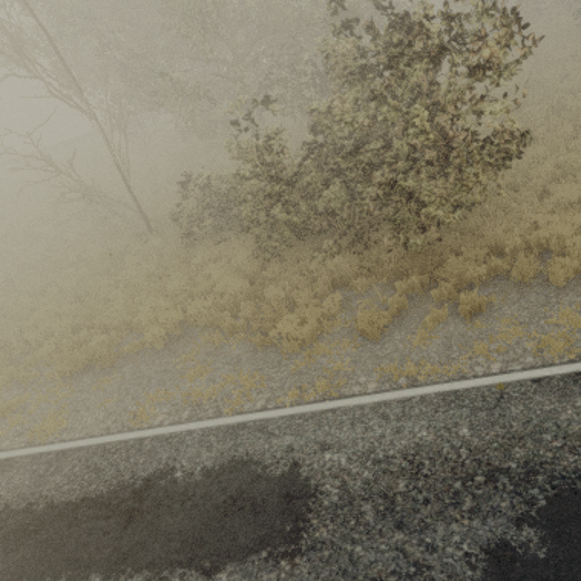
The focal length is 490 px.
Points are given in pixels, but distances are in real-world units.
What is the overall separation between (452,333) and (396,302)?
136cm

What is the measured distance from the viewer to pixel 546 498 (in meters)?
5.40

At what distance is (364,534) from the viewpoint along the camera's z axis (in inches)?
229

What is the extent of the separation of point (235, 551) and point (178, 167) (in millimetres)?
20183

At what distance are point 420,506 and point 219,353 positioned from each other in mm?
5619

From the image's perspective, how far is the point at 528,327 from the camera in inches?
315

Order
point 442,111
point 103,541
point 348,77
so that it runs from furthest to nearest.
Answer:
point 348,77
point 442,111
point 103,541

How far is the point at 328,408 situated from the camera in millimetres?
7829

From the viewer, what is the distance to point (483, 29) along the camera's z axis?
6.86m

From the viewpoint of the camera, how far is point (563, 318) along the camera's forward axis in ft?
25.7

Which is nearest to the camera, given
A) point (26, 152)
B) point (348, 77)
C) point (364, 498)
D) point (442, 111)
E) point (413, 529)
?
point (413, 529)

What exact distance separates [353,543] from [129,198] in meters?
18.8

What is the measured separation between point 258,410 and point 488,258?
5396mm

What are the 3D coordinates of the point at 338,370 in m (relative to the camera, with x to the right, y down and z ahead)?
(0.87, 1.43, 8.74)

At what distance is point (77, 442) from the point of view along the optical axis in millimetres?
9309

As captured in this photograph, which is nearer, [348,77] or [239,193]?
[348,77]

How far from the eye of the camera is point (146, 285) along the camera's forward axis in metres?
14.0

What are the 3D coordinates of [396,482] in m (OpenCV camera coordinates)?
(1.38, 2.47, 6.26)

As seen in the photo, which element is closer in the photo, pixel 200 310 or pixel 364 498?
pixel 364 498

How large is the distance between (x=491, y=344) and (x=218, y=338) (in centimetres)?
556

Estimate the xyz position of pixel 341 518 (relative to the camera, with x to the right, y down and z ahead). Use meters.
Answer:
(0.65, 2.84, 6.09)

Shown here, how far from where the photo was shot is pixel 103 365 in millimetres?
11263

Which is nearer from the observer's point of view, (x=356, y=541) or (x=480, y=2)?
(x=356, y=541)
